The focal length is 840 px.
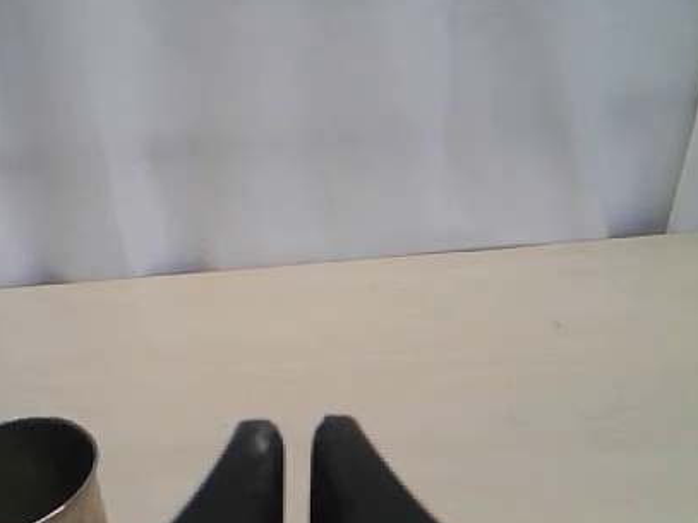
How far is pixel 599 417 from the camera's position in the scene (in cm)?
50.0

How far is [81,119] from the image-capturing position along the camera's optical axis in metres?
0.649

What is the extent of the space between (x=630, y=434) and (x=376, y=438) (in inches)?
5.46

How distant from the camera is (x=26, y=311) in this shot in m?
0.661

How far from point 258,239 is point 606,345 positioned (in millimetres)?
285

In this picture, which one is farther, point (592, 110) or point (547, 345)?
point (592, 110)

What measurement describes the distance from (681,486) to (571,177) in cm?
31.7

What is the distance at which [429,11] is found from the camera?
0.635m

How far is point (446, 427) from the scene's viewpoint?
1.620ft

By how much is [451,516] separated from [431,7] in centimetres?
37.6

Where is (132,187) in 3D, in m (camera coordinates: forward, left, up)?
(0.677, 0.176, 0.060)

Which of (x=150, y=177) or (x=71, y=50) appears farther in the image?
(x=150, y=177)

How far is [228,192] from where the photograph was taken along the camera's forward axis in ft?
2.240

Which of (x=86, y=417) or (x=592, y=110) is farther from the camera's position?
(x=592, y=110)

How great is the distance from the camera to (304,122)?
2.170 ft

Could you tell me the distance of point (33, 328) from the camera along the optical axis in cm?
63.2

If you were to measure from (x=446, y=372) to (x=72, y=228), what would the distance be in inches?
13.37

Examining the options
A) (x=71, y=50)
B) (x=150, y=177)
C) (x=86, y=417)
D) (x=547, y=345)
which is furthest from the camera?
(x=150, y=177)

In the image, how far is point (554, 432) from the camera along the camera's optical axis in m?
0.488

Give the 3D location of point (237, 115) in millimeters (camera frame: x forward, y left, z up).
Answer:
(656, 87, 114)

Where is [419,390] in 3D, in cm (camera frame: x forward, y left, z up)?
(53.0, -4.3, -8.0)

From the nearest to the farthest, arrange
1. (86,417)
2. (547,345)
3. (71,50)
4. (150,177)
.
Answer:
(86,417) < (547,345) < (71,50) < (150,177)

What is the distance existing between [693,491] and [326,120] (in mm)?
367
